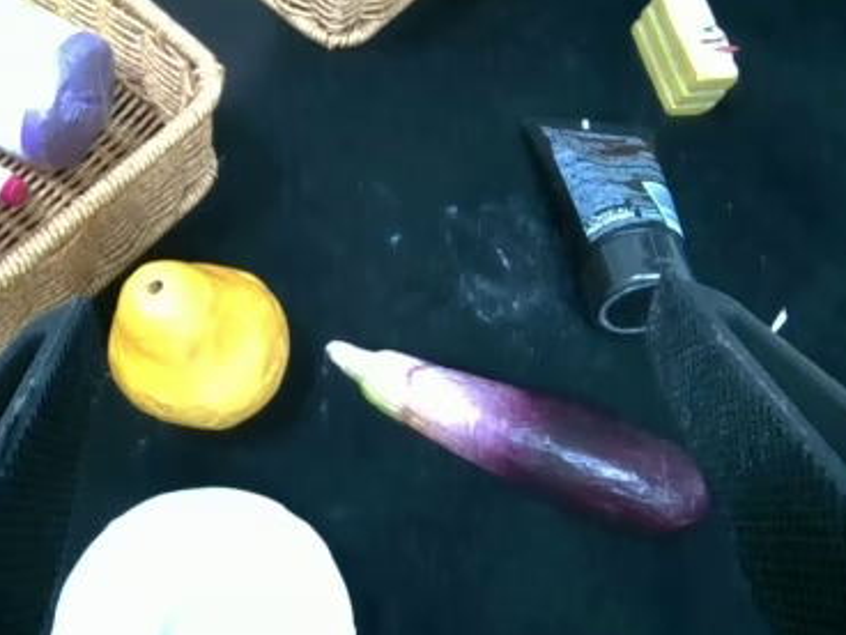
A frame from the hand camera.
- need width of the eggplant
- 1.5 inches
- depth from camera for the black squeeze tube
- 13.8 inches
- Longest side of the eggplant — how long?
- 6.7 inches
- Between the eggplant near (555, 445) and the black squeeze tube near (617, 208), how far is it?
- 4.9 inches
